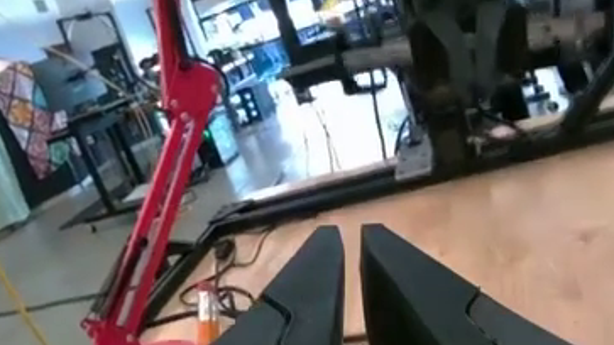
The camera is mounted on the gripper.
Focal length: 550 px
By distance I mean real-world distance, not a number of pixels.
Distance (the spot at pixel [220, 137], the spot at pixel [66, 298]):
89.4 inches
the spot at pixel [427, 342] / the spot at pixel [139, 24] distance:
225.0 inches
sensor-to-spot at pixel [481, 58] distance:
13.6 inches
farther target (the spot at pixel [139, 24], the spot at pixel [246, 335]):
The spot at pixel [139, 24]
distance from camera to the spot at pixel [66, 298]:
128.2 inches
